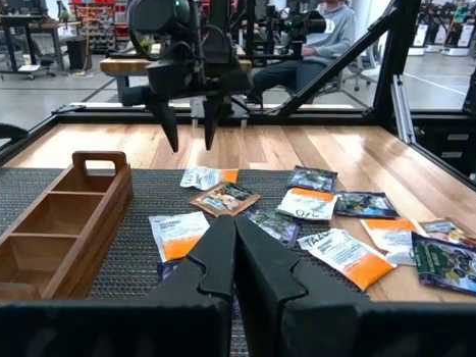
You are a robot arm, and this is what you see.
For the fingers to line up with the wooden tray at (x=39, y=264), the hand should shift 17.0 centimetres left.
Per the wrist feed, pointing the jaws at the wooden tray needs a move down.
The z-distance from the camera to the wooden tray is 30.9 centimetres.
